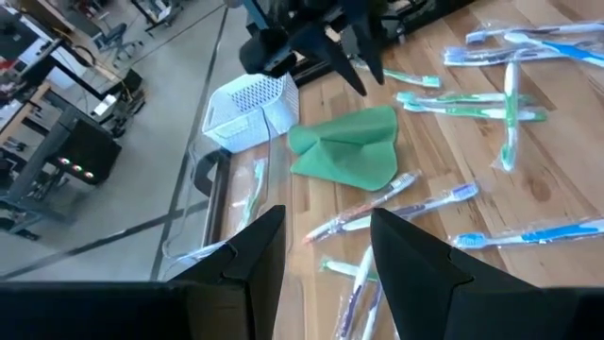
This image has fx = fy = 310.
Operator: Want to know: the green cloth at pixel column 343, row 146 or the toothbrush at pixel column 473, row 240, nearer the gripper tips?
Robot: The toothbrush.
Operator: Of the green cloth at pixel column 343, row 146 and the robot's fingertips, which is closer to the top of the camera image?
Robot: The green cloth at pixel column 343, row 146.
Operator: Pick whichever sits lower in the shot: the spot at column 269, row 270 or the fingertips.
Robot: The spot at column 269, row 270.
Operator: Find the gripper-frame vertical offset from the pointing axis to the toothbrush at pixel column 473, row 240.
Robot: 12.7 cm down.
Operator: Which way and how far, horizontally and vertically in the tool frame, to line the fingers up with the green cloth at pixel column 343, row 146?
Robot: 5.1 cm right, 7.4 cm down.
